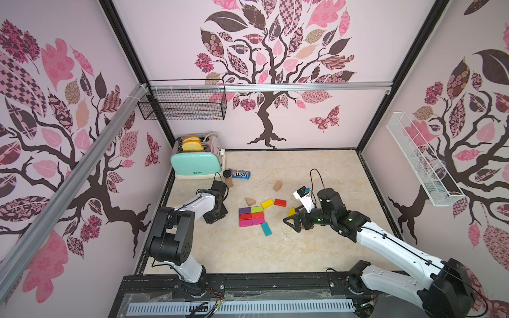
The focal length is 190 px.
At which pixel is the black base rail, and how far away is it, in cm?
(353, 286), 66.9 cm
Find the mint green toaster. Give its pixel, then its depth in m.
(196, 155), 0.970 m
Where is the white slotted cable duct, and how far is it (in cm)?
(345, 304), 71.7 cm
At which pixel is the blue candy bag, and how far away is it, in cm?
(237, 173), 110.0 cm
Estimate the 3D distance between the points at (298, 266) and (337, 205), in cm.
36.0
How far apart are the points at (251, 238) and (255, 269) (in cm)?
13.2
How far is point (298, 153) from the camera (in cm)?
122.1
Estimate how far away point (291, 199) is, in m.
1.00
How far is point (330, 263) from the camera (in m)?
0.81
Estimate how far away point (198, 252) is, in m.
0.84
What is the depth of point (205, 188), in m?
1.06
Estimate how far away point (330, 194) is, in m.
0.62
